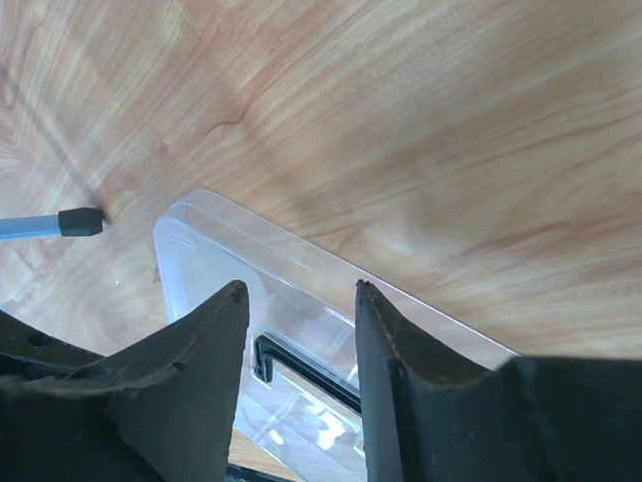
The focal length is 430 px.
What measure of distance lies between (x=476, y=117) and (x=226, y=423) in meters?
0.108

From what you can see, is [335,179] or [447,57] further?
[335,179]

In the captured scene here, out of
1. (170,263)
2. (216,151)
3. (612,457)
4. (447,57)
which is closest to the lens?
(612,457)

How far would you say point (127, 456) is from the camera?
58 millimetres

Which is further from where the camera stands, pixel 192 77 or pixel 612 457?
pixel 192 77

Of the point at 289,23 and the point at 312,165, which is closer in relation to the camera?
the point at 289,23

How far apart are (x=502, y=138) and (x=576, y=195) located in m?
0.025

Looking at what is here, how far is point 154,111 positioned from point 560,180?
0.174 meters

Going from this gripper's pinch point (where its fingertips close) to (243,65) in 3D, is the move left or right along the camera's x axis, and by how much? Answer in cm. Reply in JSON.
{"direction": "left", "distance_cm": 2.1}

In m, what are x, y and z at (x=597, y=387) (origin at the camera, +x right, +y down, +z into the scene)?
(0.021, 0.011, 0.033)

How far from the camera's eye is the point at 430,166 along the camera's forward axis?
0.139 meters

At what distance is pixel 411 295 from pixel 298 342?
78 millimetres

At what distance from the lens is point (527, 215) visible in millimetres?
130

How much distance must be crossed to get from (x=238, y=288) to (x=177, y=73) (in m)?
0.106

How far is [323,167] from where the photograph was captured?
6.47 inches

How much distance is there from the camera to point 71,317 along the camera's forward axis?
485 mm

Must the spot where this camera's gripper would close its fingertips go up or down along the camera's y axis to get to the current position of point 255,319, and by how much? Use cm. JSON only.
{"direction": "down", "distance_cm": 2.7}

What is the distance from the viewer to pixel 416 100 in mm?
130

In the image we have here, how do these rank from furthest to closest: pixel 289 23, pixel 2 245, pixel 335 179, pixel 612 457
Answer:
pixel 2 245, pixel 335 179, pixel 289 23, pixel 612 457

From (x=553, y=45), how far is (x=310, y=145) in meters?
0.084

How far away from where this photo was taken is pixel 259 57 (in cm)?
15.4

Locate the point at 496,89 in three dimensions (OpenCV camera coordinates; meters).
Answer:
(0.047, -0.041, 0.117)

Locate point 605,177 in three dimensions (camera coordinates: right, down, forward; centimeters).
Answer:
(7.4, -1.7, 11.3)

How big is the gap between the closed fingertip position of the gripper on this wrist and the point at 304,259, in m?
0.050

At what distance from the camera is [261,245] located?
0.209 m

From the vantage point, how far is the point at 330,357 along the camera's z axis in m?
0.215

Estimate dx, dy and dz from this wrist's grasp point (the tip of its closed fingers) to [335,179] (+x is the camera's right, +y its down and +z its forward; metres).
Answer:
(0.014, -0.041, 0.014)
